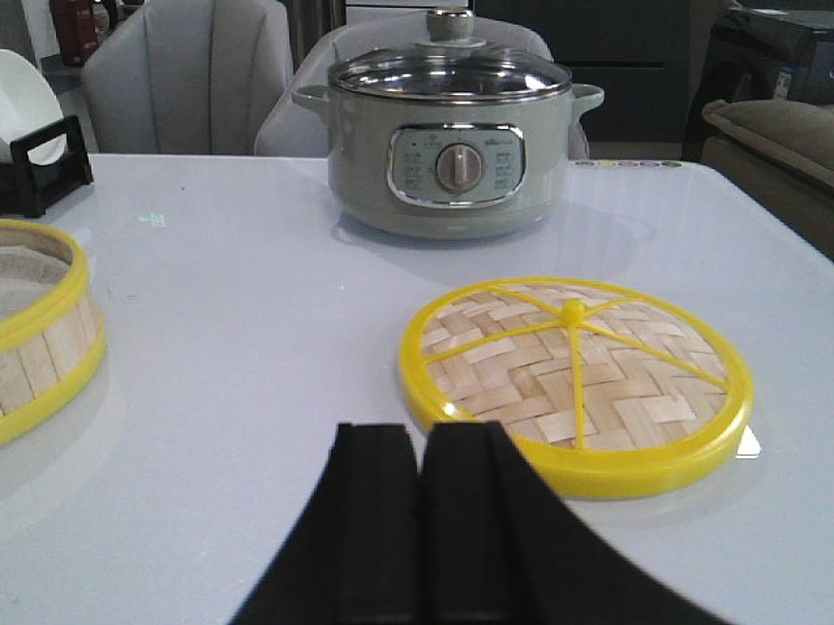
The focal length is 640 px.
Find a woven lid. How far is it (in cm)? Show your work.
Pixel: (623, 397)
Endpoints: (413, 320), (737, 445)
Apparent size = sqrt((737 - 413)**2 + (445 - 320)**2) = 347 px
True size ~ 21.1 cm
Depth = focal length * true size / apparent size = 640 * 21.1 / 347 = 38.9 cm
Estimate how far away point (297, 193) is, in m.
0.74
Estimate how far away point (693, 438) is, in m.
0.34
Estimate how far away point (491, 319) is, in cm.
42.8
